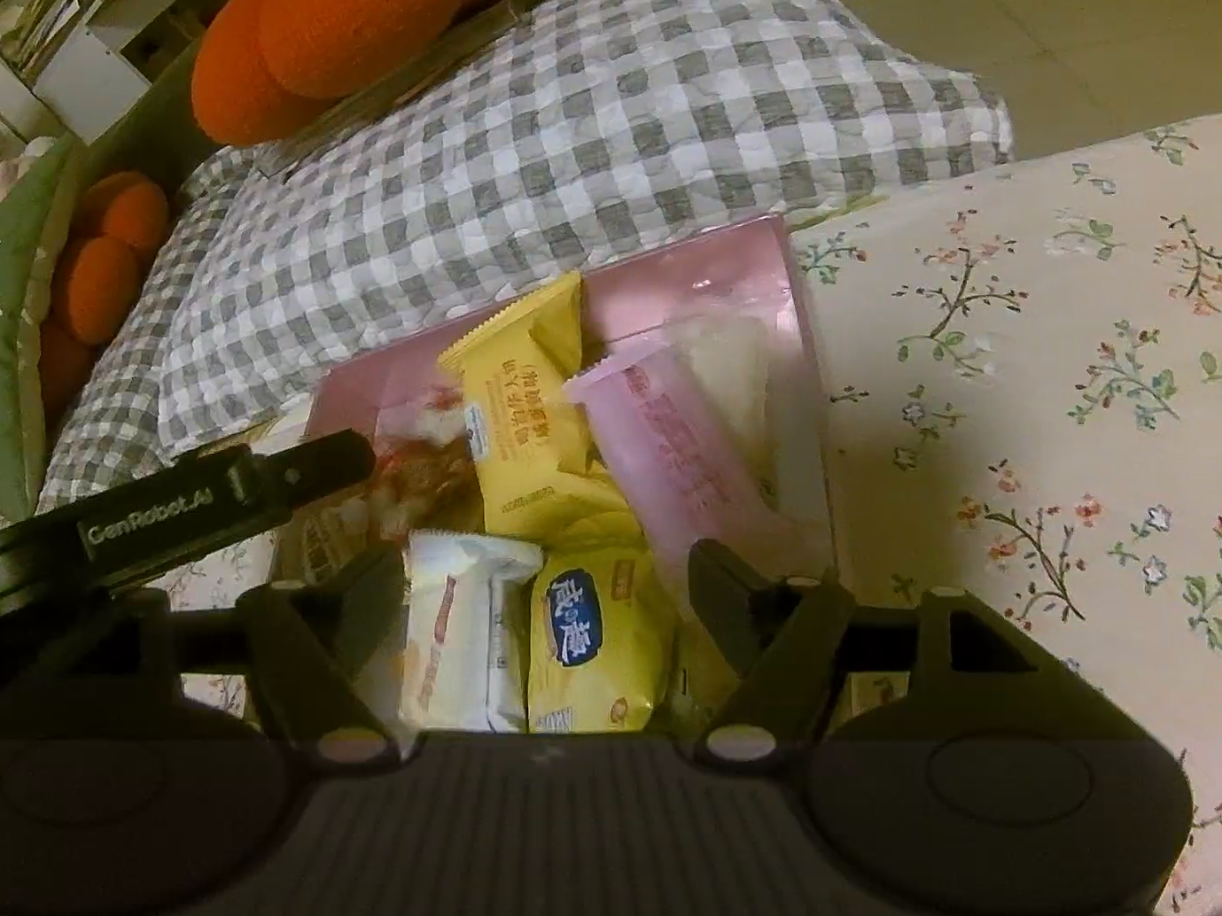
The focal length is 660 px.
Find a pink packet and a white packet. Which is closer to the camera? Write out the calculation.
Pink packet: at (661, 439), depth ~ 20.5 cm
White packet: at (469, 619), depth ~ 23.6 cm
Depths: 20.5 < 23.6
Closer: pink packet
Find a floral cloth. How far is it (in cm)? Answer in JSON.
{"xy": [1039, 339], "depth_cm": 19.9}
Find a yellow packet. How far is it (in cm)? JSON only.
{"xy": [528, 435], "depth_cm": 24.6}
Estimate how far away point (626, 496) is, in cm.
20.2
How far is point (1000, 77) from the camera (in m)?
0.685
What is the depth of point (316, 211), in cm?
40.7
